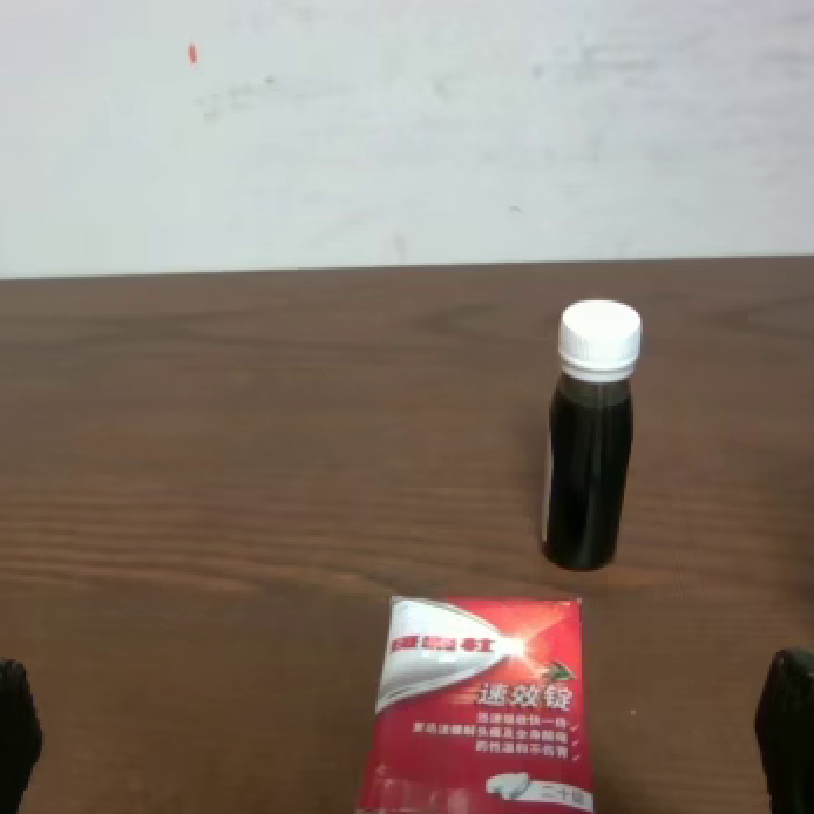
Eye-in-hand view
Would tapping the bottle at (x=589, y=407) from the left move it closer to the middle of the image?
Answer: no
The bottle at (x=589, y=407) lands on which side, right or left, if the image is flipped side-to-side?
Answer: left
